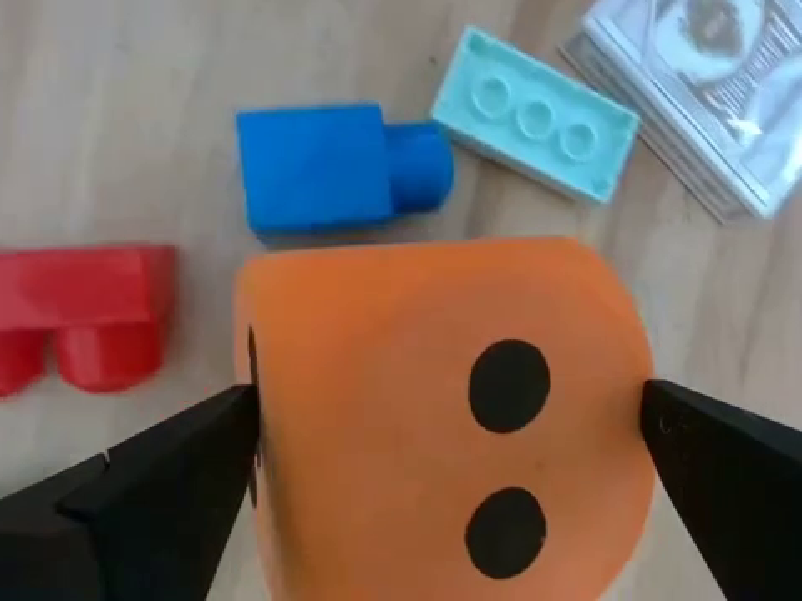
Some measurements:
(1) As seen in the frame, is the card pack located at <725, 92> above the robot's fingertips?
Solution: Yes.
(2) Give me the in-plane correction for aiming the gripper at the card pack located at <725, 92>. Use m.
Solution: 0.098 m to the right / 0.061 m up.
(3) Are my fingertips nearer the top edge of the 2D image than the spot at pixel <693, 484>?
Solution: Yes.
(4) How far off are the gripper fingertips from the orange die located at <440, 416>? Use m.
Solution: 0.012 m.
